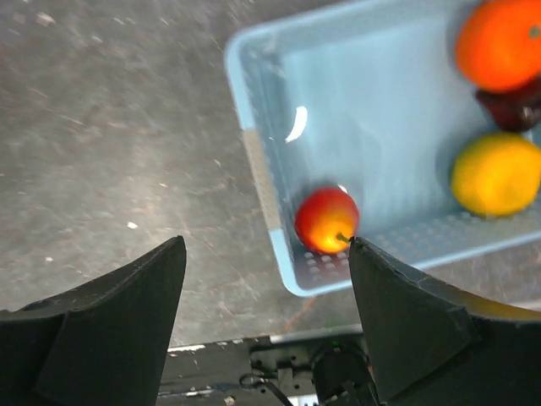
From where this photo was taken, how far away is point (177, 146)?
32.4 cm.
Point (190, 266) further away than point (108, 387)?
Yes.
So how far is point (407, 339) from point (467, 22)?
31.3 cm.
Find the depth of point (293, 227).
34.7 cm.
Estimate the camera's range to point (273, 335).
37.9 cm.
